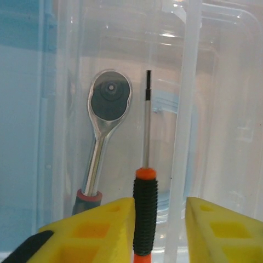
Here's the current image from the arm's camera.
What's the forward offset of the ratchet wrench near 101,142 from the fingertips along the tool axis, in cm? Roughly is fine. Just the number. 5
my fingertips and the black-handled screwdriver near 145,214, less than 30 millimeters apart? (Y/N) Y
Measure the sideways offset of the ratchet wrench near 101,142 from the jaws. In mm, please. left by 39
